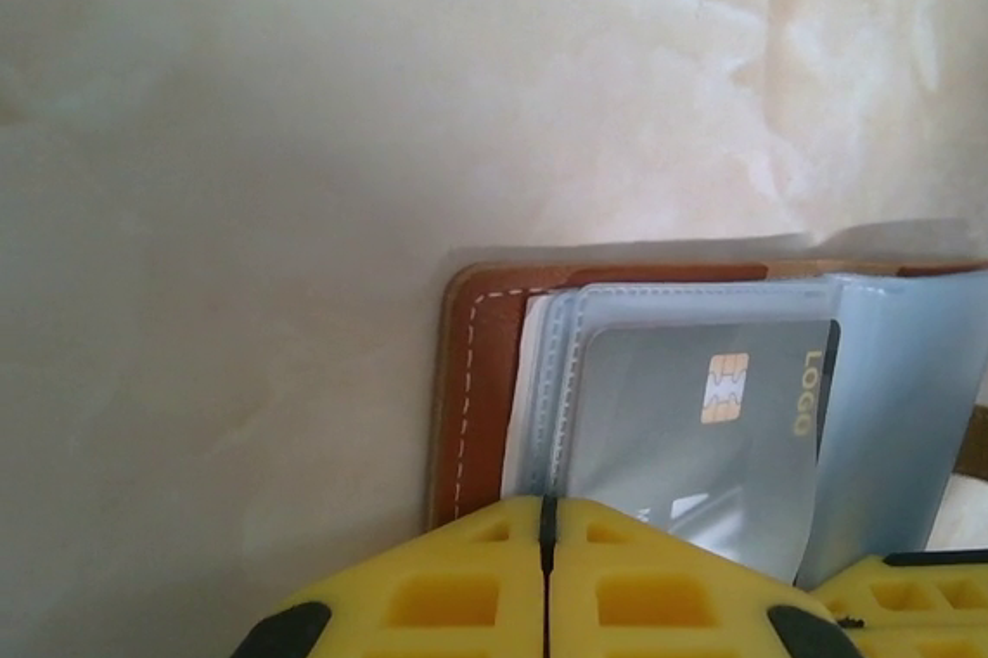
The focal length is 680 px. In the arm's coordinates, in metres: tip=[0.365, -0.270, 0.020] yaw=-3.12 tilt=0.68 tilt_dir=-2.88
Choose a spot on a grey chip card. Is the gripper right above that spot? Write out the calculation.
Grey chip card: at (701, 426)
Where the gripper would land: (520, 510)
Gap right in the image ~ 0.029 m
Gap up in the image ~ 0.007 m
Image right, in the arm's axes = (cos(yaw), sin(yaw)) = (cos(-3.12), sin(-3.12)) = (-1.000, -0.022)
Image up, in the arm's axes = (-sin(yaw), cos(yaw)) = (0.022, -1.000)
Move = gap right * image right + gap up * image up = 0.029 * (-1.000, -0.022) + 0.007 * (0.022, -1.000) = (-0.029, -0.008) m
Target = tip + move = (0.365, -0.270) + (-0.029, -0.008) = (0.336, -0.278) m
Distance to move = sqrt((-0.029)**2 + (-0.008)**2) = 0.030 m
Lined up (within 0.02 m)? 0.030 >= 0.02, so no
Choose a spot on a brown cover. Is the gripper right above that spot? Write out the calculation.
Brown cover: at (464, 383)
Where the gripper would land: (520, 510)
Gap right in the image ~ -0.010 m
Gap up in the image ~ 0.024 m
Image right, in the arm's axes = (cos(yaw), sin(yaw)) = (cos(-3.12), sin(-3.12)) = (-1.000, -0.022)
Image up, in the arm's axes = (-sin(yaw), cos(yaw)) = (0.022, -1.000)
Move = gap right * image right + gap up * image up = -0.010 * (-1.000, -0.022) + 0.024 * (0.022, -1.000) = (0.011, -0.024) m
Target = tip + move = (0.365, -0.270) + (0.011, -0.024) = (0.376, -0.294) m
Distance to move = sqrt(0.011**2 + (-0.024)**2) = 0.026 m
Lined up (within 0.02 m)? 0.026 >= 0.02, so no
